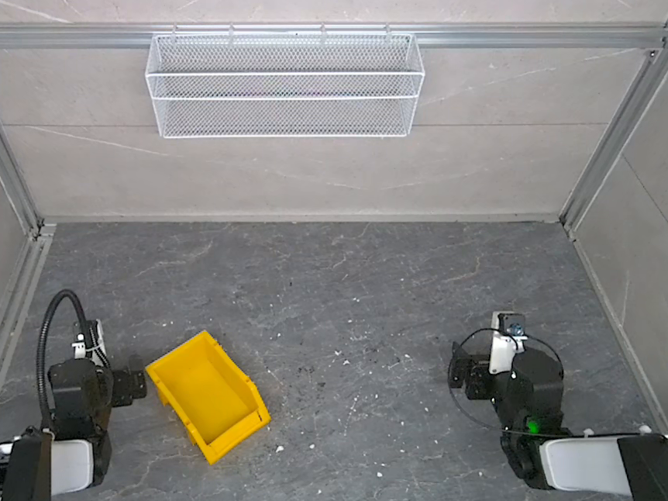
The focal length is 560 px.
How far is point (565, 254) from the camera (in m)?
1.189
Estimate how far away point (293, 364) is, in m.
1.003
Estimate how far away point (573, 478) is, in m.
0.636
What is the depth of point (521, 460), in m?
0.705
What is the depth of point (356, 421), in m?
0.939
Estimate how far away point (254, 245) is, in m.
1.194
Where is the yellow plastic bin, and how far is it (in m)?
(225, 407), 0.959 m
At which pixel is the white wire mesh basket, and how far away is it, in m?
(218, 91), 0.905 m
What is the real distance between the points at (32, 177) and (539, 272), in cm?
106.9
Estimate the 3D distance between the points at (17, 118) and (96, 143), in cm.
15.0
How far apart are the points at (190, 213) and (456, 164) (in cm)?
58.2
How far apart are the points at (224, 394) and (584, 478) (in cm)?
54.7
